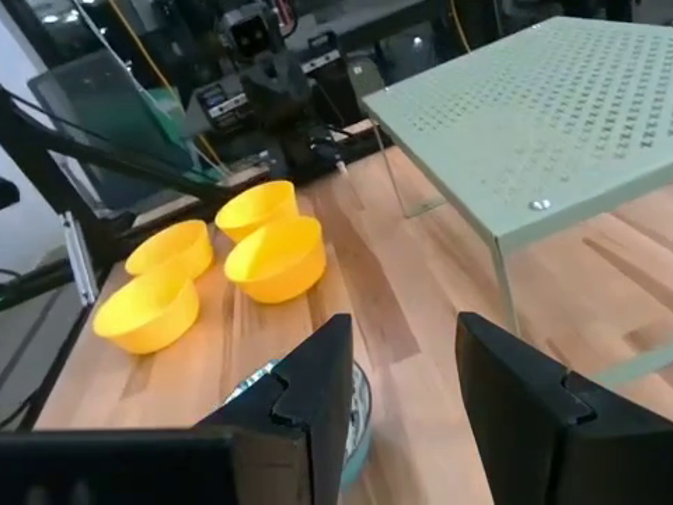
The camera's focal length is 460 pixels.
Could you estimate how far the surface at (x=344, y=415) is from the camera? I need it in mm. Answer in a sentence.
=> The distance from the camera to the surface at (x=344, y=415) is 87 millimetres.
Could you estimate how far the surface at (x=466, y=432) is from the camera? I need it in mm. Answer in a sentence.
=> The distance from the camera to the surface at (x=466, y=432) is 303 millimetres.
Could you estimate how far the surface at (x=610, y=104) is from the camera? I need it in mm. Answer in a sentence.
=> The distance from the camera to the surface at (x=610, y=104) is 275 millimetres.
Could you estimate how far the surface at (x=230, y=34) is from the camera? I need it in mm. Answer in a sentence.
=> The distance from the camera to the surface at (x=230, y=34) is 531 millimetres.
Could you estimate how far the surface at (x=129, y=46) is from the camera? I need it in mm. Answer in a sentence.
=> The distance from the camera to the surface at (x=129, y=46) is 2738 millimetres.
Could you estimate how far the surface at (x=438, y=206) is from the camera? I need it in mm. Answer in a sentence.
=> The distance from the camera to the surface at (x=438, y=206) is 548 millimetres.
